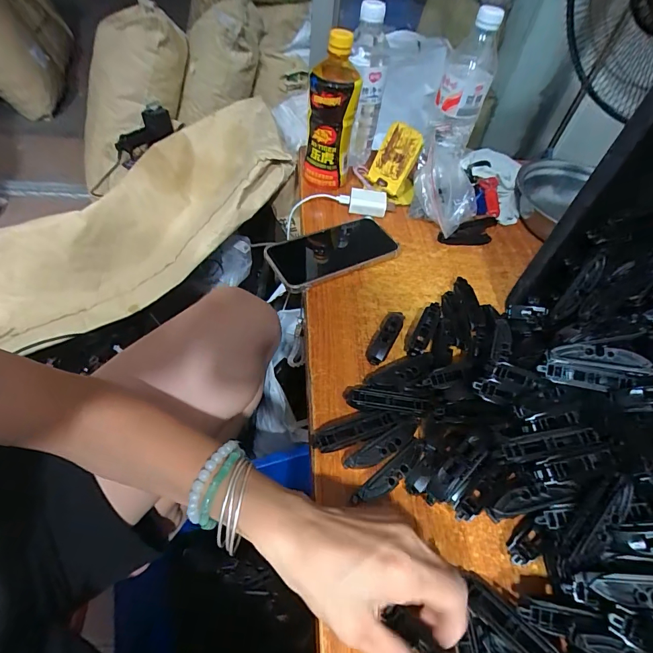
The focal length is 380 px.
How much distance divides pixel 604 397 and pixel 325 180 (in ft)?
1.48

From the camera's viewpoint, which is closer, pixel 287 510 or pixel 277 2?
pixel 287 510

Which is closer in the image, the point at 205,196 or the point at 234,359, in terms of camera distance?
the point at 234,359

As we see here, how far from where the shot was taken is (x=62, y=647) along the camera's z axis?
0.33 metres

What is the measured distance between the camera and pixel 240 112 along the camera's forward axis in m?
0.76

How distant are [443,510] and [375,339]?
0.17 metres

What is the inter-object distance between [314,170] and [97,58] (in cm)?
110.8

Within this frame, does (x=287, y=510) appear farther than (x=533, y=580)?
No

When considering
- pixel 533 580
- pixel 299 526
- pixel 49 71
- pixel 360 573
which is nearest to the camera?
pixel 360 573

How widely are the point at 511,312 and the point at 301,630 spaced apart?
64.6 centimetres

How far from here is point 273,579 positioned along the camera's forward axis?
73.5 centimetres

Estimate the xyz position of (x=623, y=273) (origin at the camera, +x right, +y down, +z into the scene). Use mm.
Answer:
(271, -48, 347)

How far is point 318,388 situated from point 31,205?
154.8 centimetres

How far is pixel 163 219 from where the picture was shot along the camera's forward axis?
753 mm

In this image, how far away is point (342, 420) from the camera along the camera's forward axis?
1.155 feet

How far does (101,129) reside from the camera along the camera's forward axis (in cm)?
123.6

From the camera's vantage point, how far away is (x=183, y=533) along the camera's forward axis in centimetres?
75.6

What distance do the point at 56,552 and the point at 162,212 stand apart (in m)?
0.60

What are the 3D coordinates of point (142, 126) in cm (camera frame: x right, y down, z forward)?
(-58.0, -62.8, 119.4)

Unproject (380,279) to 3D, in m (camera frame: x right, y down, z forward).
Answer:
(0.069, -0.060, 0.485)

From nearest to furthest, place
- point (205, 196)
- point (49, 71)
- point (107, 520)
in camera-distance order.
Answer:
point (107, 520), point (205, 196), point (49, 71)

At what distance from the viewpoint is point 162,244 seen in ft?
2.47

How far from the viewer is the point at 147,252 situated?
74.6cm
